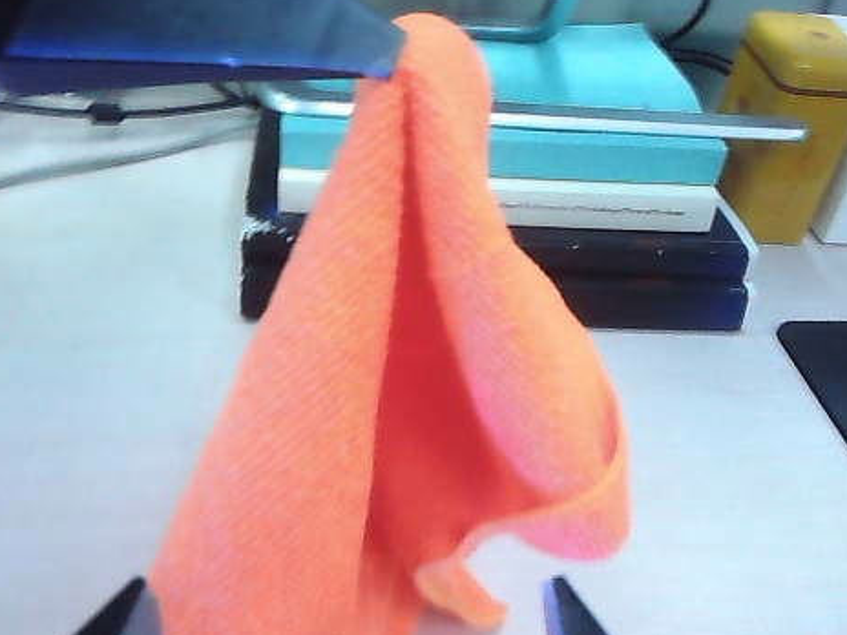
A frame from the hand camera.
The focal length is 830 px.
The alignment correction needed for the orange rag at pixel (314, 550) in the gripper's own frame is 13 millimeters left and 47 millimeters down.
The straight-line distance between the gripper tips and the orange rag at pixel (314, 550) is 65 millimeters.
